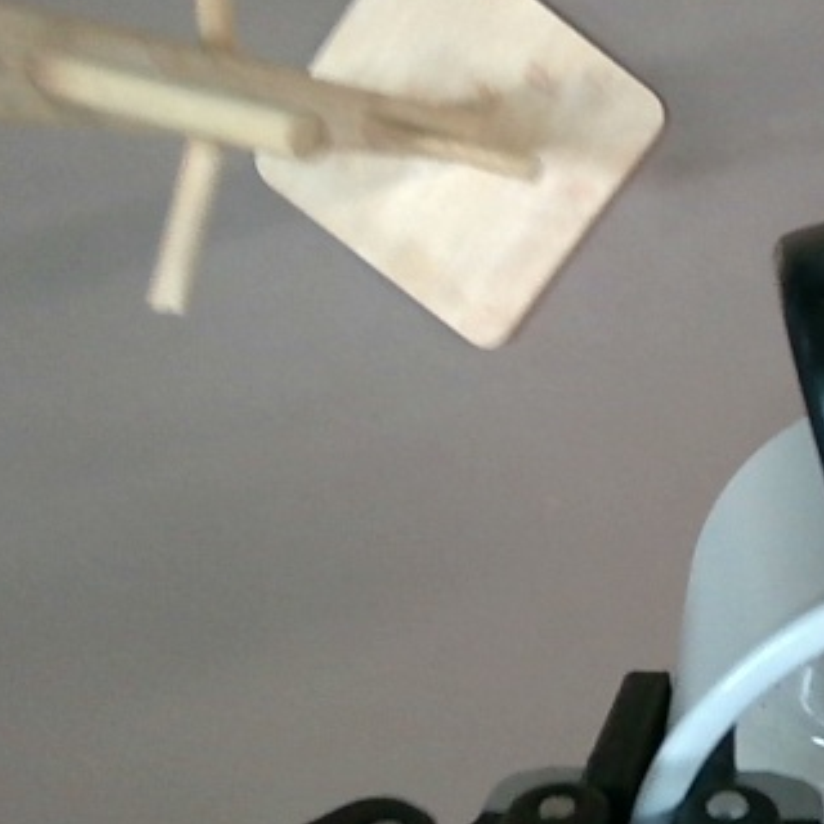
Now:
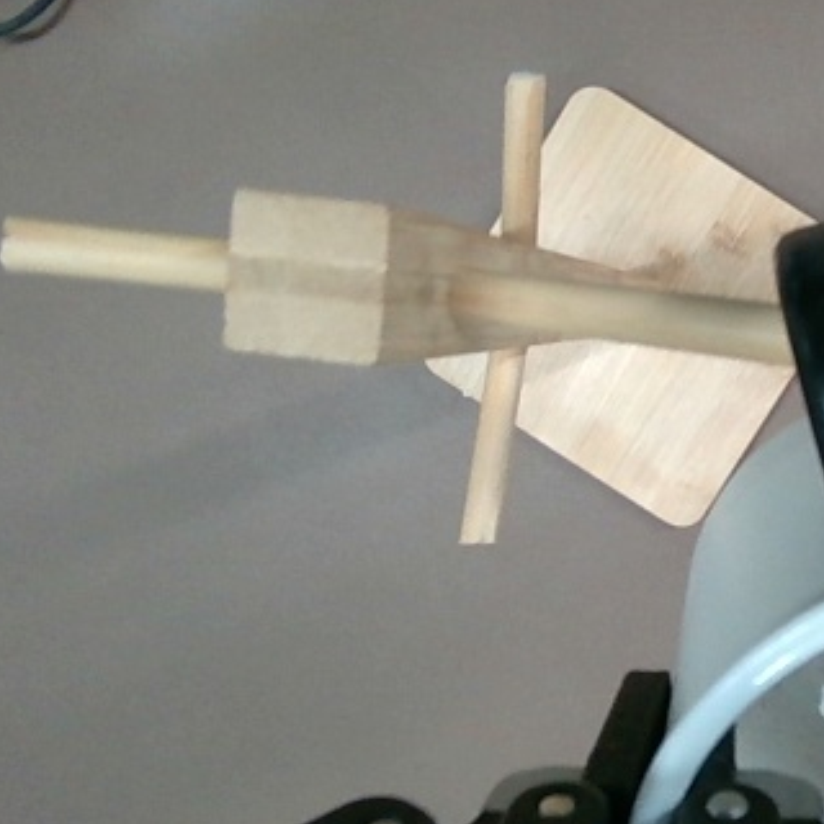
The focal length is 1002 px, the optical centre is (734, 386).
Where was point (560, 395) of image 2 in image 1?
[380, 214]
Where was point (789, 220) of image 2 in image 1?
[601, 69]
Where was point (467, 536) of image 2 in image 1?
[155, 303]
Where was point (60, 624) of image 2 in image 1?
out of view
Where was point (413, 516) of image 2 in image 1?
[244, 313]
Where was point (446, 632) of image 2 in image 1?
[270, 422]
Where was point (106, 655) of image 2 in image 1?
out of view
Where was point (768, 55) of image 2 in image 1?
out of view
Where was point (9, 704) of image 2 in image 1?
out of view
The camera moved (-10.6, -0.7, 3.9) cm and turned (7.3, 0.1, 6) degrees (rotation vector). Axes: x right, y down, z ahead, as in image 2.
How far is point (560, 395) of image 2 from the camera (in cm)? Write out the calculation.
Match in image 1: (380, 214)
Lens distortion: small
With the camera's turn undone = (380, 214) rotated by (-7.3, -0.1, -6) degrees = (373, 380)
Disparity in x = 373 − 560 = -187 px
Pixels from centre = 373 − 734 = -361 px
Depth = (focal length × move right − pixels from centre × move ahead) ÷ disparity = (1002 × (-10.6) − (-361) × 3.9) ÷ (-187) = (-10621.2 − (-1407.9)) ÷ (-187) = -9213.3 ÷ (-187) = 49.3 cm
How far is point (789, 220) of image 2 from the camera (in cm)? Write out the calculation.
Match in image 1: (601, 69)
Lens distortion: small
With the camera's turn undone = (601, 69) rotated by (-7.3, -0.1, -6) degrees = (578, 219)
Disparity in x = 578 − 789 = -211 px
Pixels from centre = 578 − 734 = -156 px
Depth = (focal length × move right − pixels from centre × move ahead) ÷ disparity = (1002 × (-10.6) − (-156) × 3.9) ÷ (-211) = (-10621.2 − (-608.4)) ÷ (-211) = -10012.8 ÷ (-211) = 47.5 cm
